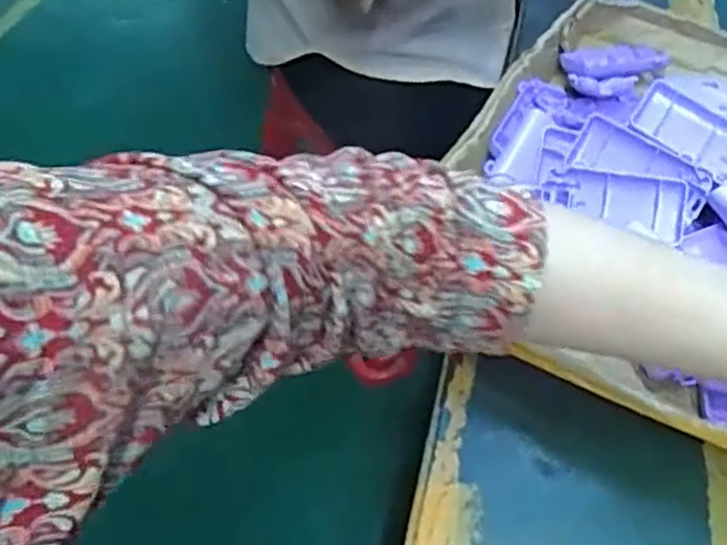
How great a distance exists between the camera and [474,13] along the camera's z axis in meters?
1.00

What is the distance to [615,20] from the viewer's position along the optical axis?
674 mm

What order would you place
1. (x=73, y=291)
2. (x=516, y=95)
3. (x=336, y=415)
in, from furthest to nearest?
(x=336, y=415)
(x=516, y=95)
(x=73, y=291)

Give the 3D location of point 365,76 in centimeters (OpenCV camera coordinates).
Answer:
(0.5, -24.5, 96.4)

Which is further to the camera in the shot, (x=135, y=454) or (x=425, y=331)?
(x=425, y=331)

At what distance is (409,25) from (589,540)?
0.67 m

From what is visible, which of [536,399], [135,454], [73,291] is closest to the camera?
[73,291]

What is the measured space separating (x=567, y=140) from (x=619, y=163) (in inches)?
1.69

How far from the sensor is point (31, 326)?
22.0 centimetres

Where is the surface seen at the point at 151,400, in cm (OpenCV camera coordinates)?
(-6.5, 3.9, 26.7)

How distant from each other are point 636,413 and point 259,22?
2.580ft

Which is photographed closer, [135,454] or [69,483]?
[69,483]

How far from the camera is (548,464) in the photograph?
1.474 ft

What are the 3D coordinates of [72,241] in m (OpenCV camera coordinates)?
(-0.078, -0.010, 0.231)

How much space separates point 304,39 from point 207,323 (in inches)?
30.73

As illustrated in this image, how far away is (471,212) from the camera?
31.5cm

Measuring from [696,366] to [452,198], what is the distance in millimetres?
132

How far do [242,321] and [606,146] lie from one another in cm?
33.9

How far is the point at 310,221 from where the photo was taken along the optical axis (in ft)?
0.95

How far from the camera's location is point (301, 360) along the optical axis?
33.5 centimetres

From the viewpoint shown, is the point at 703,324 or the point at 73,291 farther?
the point at 703,324

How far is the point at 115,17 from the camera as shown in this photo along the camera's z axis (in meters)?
2.55

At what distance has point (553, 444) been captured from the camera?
0.46 meters
